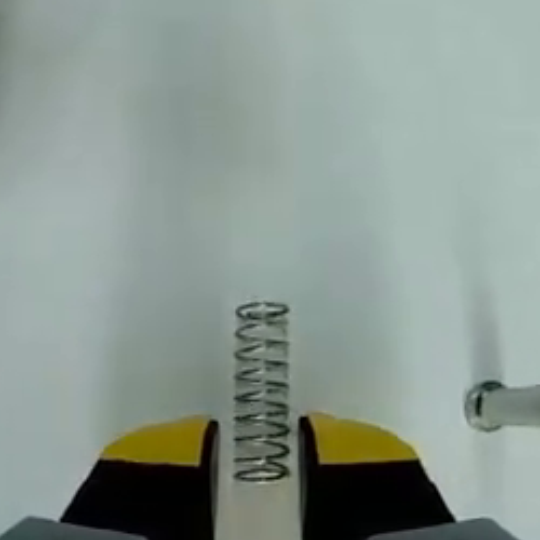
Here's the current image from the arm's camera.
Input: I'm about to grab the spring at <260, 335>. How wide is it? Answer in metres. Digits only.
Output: 0.015
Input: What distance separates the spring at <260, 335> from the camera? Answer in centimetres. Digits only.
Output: 13.1
